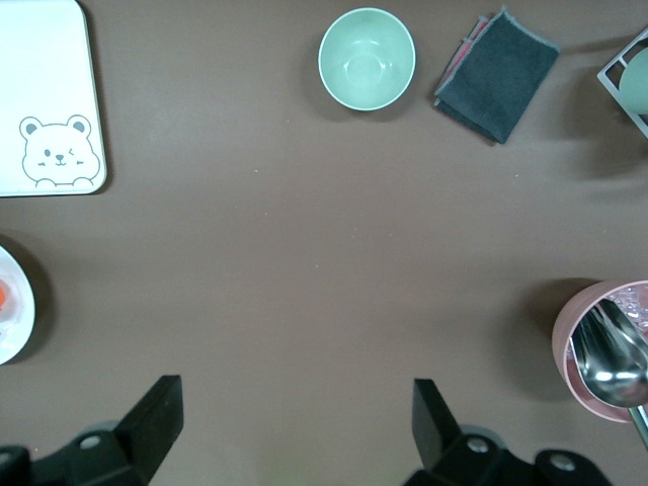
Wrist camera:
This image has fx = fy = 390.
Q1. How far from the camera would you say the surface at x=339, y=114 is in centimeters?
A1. 54.8 cm

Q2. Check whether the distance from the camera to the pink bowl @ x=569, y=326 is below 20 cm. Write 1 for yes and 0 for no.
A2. 0

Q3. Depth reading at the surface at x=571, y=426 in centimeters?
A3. 62.1 cm

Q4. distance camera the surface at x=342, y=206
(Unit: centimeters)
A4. 57.1 cm

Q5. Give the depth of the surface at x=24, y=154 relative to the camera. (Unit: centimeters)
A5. 56.7 cm

